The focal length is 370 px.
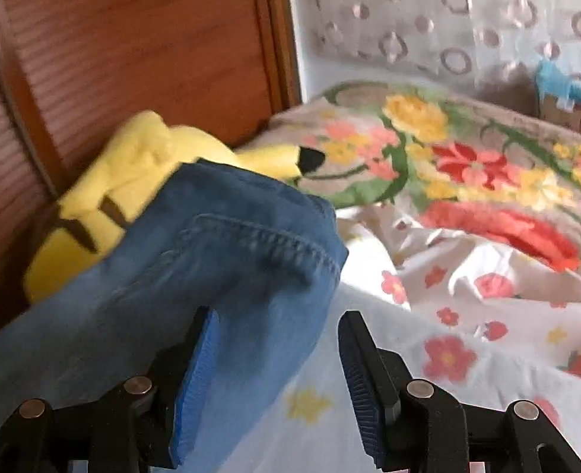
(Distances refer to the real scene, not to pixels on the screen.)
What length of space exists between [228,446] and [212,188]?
6.05 inches

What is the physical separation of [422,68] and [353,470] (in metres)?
1.817

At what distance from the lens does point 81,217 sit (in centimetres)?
42.1

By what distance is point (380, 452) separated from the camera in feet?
0.229

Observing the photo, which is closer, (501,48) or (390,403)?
(390,403)

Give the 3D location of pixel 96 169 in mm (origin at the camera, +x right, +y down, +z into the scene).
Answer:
(-262, -90, 440)

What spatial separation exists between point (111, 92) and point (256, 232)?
570mm

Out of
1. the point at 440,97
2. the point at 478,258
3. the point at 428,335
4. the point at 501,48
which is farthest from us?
the point at 501,48

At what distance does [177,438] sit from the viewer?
0.068 metres

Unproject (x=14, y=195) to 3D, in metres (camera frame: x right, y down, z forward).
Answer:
(-0.500, -0.069, 0.523)

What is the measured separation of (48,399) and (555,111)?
1.664 meters

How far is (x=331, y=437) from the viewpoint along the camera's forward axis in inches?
6.84

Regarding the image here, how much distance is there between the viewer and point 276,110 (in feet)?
3.478

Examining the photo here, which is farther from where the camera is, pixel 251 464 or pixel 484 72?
pixel 484 72

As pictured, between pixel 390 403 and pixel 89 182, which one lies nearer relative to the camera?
pixel 390 403

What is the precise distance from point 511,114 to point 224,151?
35.31 inches

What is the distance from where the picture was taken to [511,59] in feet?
4.239

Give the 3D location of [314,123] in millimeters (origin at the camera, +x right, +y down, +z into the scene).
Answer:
(61, -284, 890)

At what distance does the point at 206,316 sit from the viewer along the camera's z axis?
11.0 centimetres

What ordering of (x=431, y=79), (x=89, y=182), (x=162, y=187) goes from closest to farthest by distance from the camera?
(x=162, y=187), (x=89, y=182), (x=431, y=79)

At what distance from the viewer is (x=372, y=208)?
2.191ft

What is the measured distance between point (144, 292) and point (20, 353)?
9.2 centimetres

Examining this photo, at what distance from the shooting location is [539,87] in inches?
48.09
